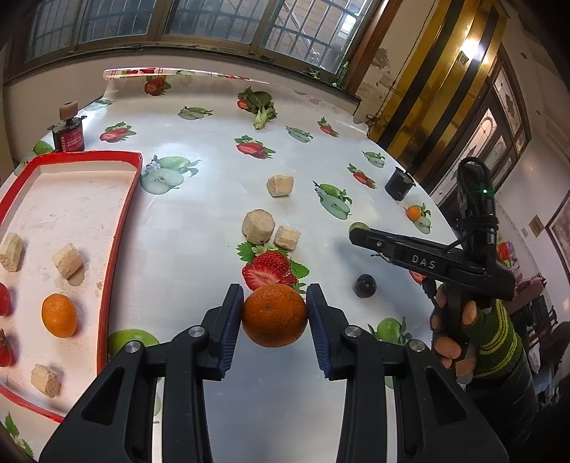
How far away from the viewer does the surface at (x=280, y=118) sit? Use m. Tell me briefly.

Estimated at 0.564 meters.

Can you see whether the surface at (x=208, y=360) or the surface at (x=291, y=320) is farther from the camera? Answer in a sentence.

That would be the surface at (x=291, y=320).

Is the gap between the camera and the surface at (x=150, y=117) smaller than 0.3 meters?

No.

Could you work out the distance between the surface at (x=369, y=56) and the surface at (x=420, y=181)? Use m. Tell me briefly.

About 1.017 meters, straight-line.

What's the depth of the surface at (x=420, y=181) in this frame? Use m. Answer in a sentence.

I'd estimate 1.425 meters.

